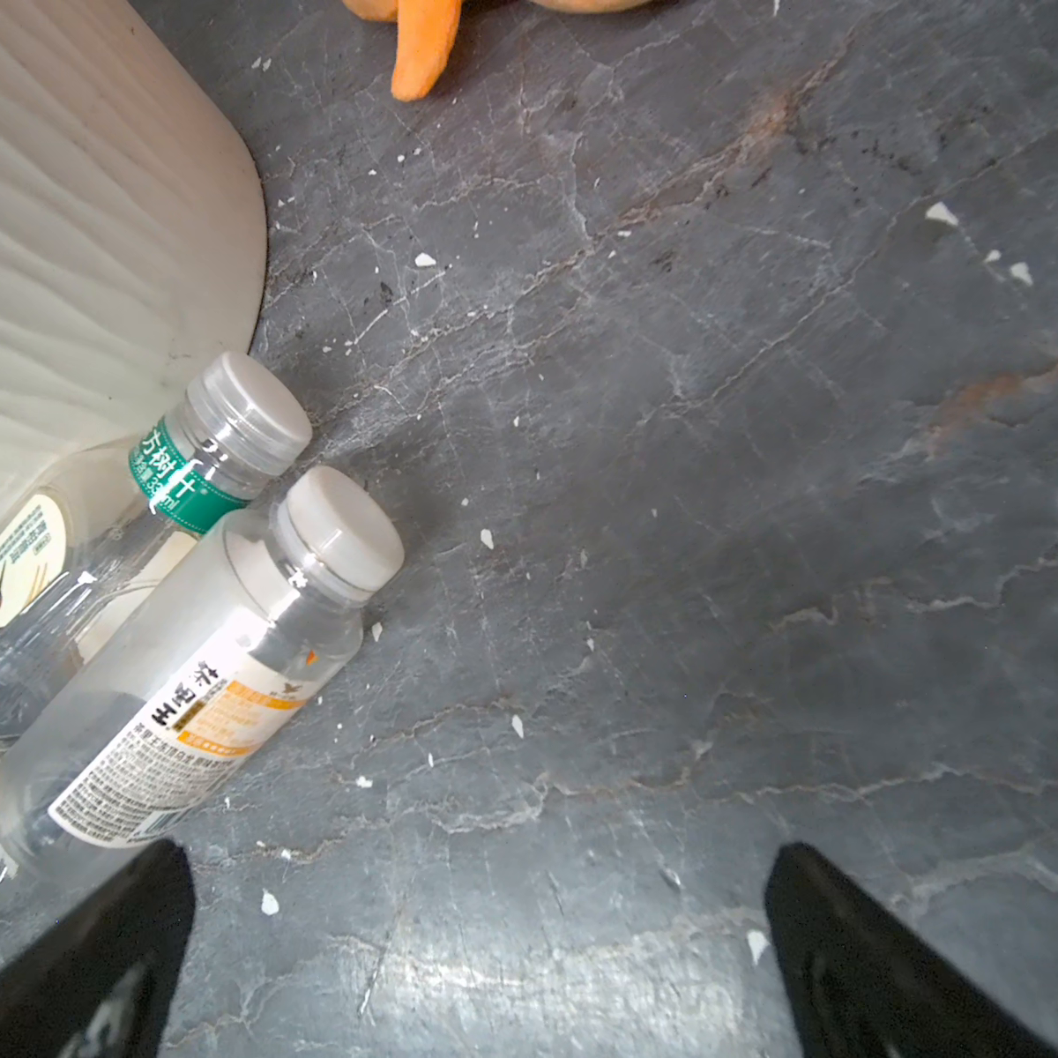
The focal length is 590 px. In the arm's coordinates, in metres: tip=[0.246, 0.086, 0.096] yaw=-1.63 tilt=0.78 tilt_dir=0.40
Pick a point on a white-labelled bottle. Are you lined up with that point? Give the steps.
White-labelled bottle: at (240, 637)
Spot straight below the gripper: (595, 775)
Offset right in the image: about -0.085 m
Offset up in the image: about 0.036 m
Image right, in the arm's axes = (cos(yaw), sin(yaw)) = (cos(-1.63), sin(-1.63)) = (-0.059, -0.998)
Image up, in the arm's axes = (-sin(yaw), cos(yaw)) = (0.998, -0.059)
Move = offset right * image right + offset up * image up = -0.085 * (-0.059, -0.998) + 0.036 * (0.998, -0.059) = (0.041, 0.083) m
Goal = tip + move = (0.246, 0.086) + (0.041, 0.083) = (0.287, 0.169) m
Length of the move = sqrt(0.041^2 + 0.083^2) = 0.093 m
Lined up (within 0.02 m)? 0.093 >= 0.02, so no
